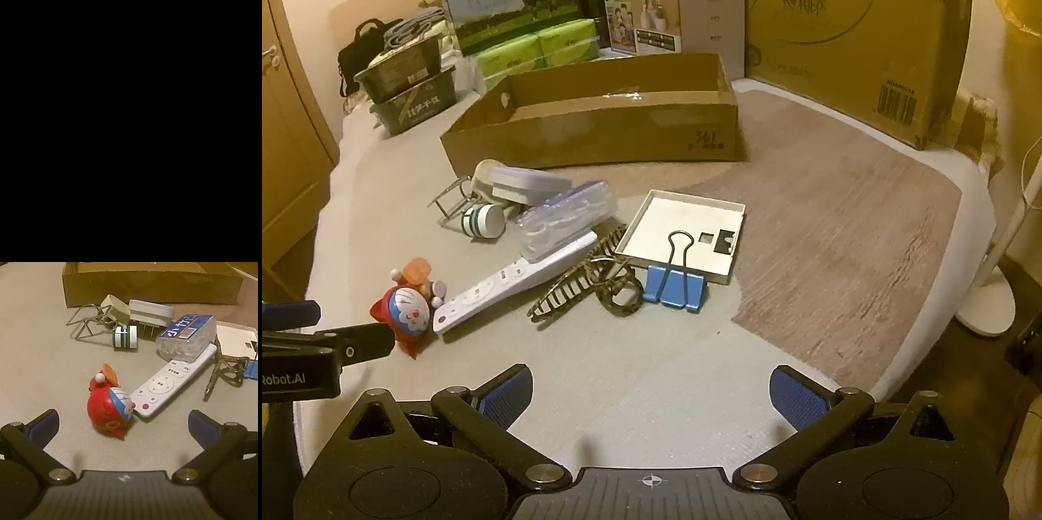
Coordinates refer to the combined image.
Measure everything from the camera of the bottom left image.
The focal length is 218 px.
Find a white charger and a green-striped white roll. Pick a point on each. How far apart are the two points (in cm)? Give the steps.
White charger: pixel (150, 313), depth ≈ 28.6 cm
Green-striped white roll: pixel (126, 337), depth ≈ 28.6 cm
Offset across the image ≈ 4.7 cm
Depth offset = 28.6 - 28.6 = 0.0 cm
Total distance = √(offset across the image² + depth offset²) = √(4.7² + 0.0²) = 4.7 cm
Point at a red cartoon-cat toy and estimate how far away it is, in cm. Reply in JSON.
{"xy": [109, 407], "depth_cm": 19.4}
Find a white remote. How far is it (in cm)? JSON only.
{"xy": [170, 381], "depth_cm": 24.5}
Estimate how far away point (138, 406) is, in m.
0.23
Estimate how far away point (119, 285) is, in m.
0.35
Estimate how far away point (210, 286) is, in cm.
36.3
